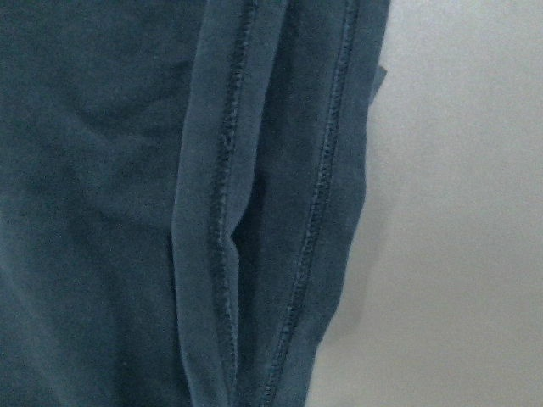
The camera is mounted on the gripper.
Which of pixel <12, 216> and pixel <442, 48> is at the greater distance from the camera? pixel <442, 48>
What's the camera's distance to pixel <249, 58>? Depth: 15.3 cm.
What's the distance from my viewpoint to pixel <253, 120>? Looks like 15.4 cm.
Depth reading at pixel <92, 134>? Pixel <92, 134> sits about 14.6 cm away.
So how far away from us is pixel <221, 69> in this picture? 15.2 cm or so.
